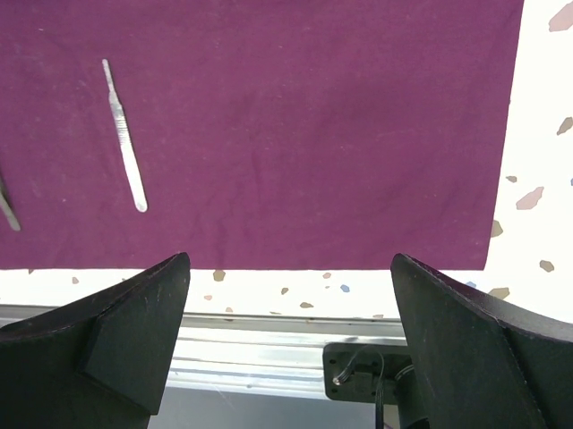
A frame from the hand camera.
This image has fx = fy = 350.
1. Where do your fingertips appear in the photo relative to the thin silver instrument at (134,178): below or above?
The fingertips appear below the thin silver instrument at (134,178) in the photo.
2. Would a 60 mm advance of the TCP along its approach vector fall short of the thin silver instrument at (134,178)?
Yep.
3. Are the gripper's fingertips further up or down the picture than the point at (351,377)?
In the picture, the gripper's fingertips appear further up.
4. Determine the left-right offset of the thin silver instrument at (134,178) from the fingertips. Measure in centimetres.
Should be 13.6 cm left.
